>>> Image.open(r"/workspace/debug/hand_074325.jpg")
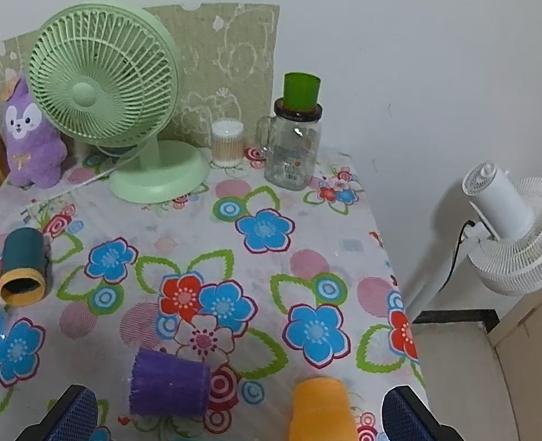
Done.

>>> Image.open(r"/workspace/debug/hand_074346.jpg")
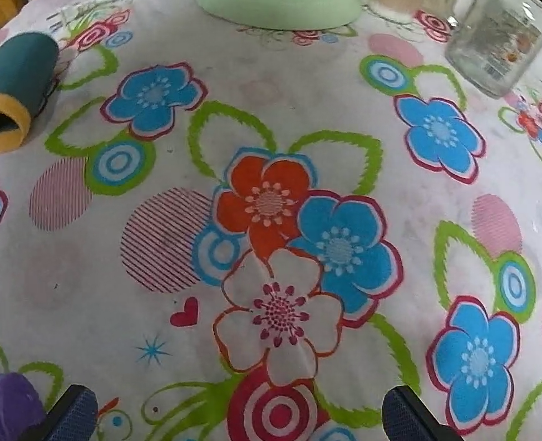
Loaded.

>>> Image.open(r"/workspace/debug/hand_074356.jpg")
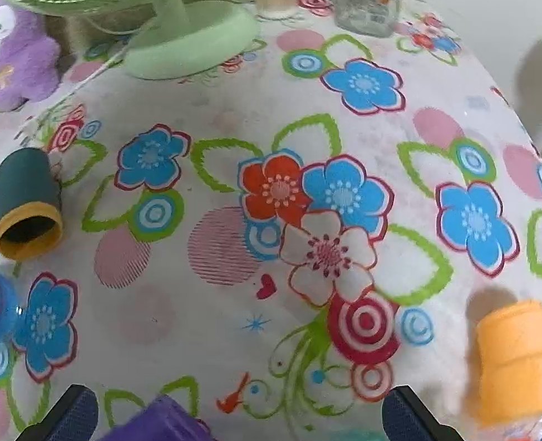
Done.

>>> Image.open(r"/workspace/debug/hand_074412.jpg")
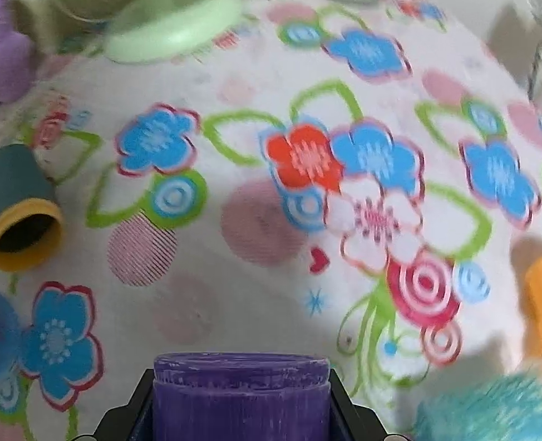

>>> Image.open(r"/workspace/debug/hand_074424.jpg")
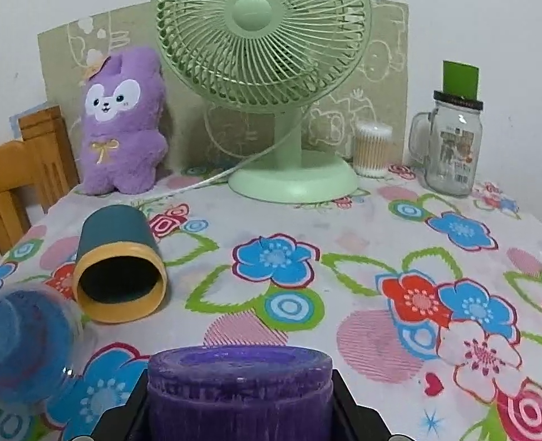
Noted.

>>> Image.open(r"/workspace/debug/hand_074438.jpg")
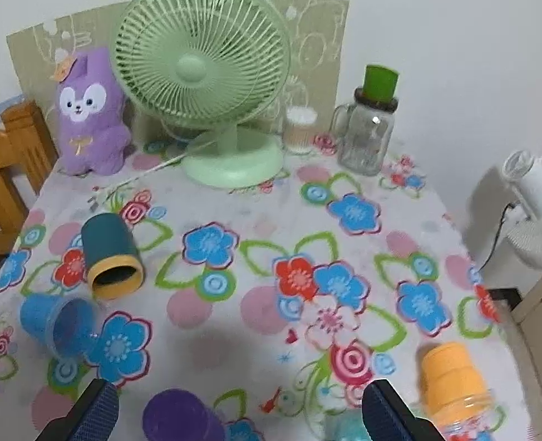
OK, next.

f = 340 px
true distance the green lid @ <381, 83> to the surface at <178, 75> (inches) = 12
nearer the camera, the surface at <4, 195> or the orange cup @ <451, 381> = orange cup @ <451, 381>
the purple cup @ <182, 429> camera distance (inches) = 8
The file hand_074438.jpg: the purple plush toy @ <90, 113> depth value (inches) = 19
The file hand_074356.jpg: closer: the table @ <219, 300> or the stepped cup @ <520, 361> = stepped cup
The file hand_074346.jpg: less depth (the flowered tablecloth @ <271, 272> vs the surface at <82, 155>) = flowered tablecloth @ <271, 272>
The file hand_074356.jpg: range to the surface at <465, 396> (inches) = 7
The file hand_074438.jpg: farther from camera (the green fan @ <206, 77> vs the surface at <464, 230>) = surface at <464, 230>
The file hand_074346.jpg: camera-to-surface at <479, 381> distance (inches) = 7
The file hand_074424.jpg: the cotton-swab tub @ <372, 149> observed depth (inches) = 19
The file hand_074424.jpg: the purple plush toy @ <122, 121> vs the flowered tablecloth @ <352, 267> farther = purple plush toy
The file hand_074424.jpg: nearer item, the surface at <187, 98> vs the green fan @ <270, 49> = green fan @ <270, 49>
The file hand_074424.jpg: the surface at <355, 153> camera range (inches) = 20
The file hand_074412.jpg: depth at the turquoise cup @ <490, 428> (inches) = 5
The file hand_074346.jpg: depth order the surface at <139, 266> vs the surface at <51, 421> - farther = surface at <139, 266>
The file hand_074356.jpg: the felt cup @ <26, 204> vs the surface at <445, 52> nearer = felt cup @ <26, 204>
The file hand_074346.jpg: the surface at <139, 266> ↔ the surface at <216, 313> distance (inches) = 2
